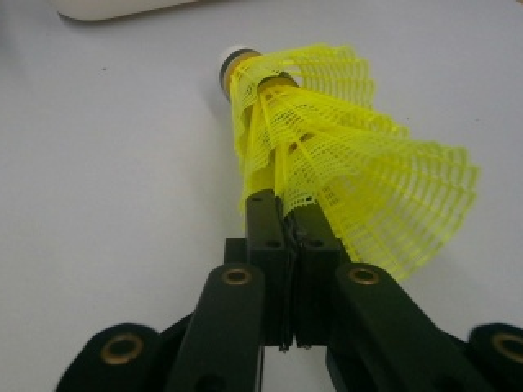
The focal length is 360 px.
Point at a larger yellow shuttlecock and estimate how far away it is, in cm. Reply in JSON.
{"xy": [326, 151], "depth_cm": 10.4}
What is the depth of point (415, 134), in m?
0.182
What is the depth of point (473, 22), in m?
0.245
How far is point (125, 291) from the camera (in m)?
0.132
